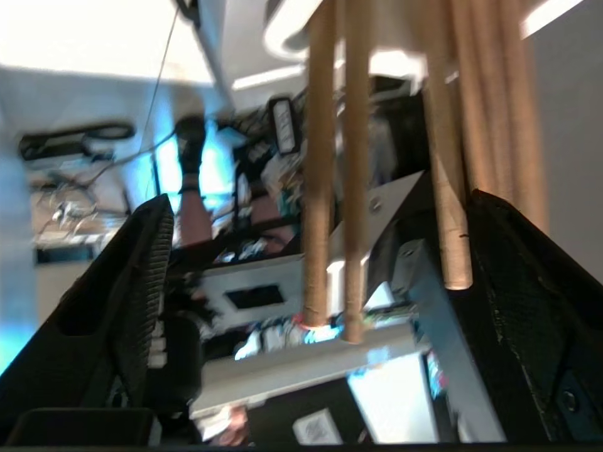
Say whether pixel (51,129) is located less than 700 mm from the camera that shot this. No.
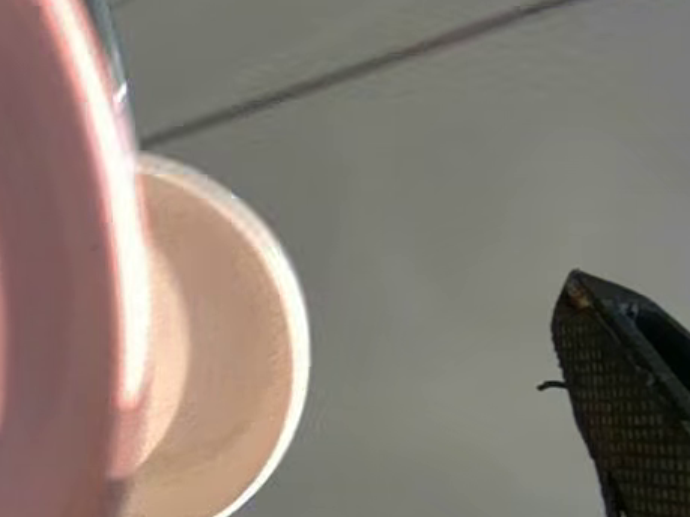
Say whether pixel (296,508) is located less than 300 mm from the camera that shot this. No.
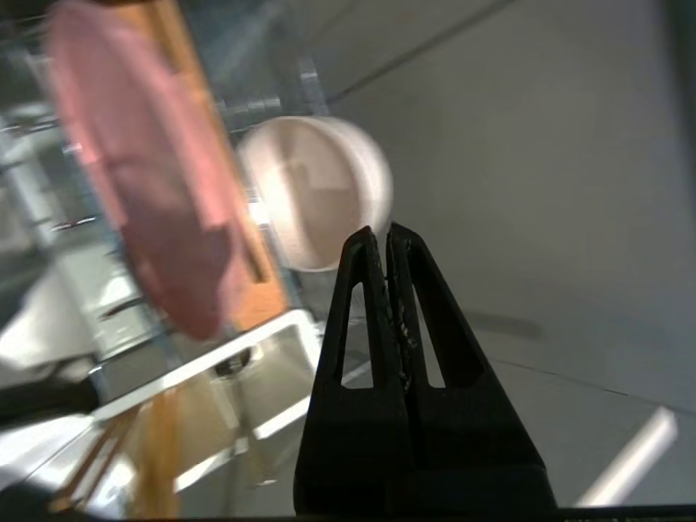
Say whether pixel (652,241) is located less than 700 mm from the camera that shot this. Yes.
